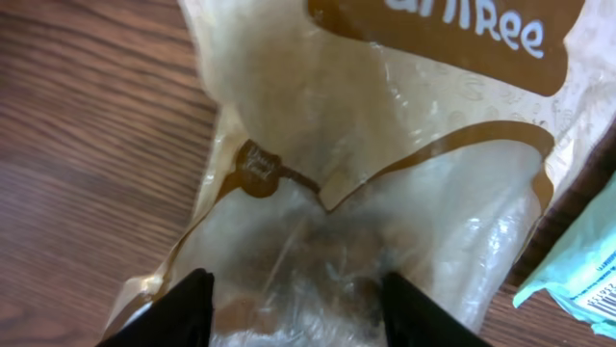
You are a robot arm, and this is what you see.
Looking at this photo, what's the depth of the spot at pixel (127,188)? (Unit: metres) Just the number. 0.142
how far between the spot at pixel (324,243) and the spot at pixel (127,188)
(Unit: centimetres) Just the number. 9.7
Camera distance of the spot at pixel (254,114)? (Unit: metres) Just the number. 0.114
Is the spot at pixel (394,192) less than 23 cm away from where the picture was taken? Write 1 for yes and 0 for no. 1
